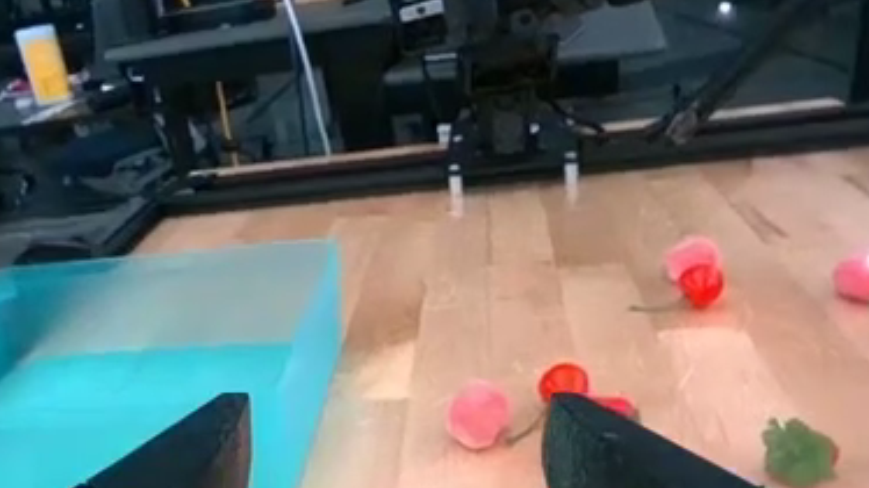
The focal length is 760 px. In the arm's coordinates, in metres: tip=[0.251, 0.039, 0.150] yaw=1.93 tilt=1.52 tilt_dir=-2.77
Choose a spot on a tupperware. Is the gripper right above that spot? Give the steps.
Tupperware: at (87, 375)
Spot straight below the gripper: below the picture
Error right in the picture ≈ -0.204 m
Error up in the picture ≈ 0.350 m
Picture right, in the arm's axes = (cos(yaw), sin(yaw)) = (cos(1.93), sin(1.93)) = (-0.352, 0.936)
Picture up, in the arm's axes = (-sin(yaw), cos(yaw)) = (-0.936, -0.352)
Move = error right · picture right + error up · picture up = -0.204 · (-0.352, 0.936) + 0.350 · (-0.936, -0.352) = (-0.256, -0.314) m
Goal = tip + move = (0.251, 0.039) + (-0.256, -0.314) = (-0.005, -0.275) m
Distance to move = √((-0.256)² + (-0.314)²) = 0.405 m
Lined up (within 0.02 m)? 0.405 ≥ 0.02, so no
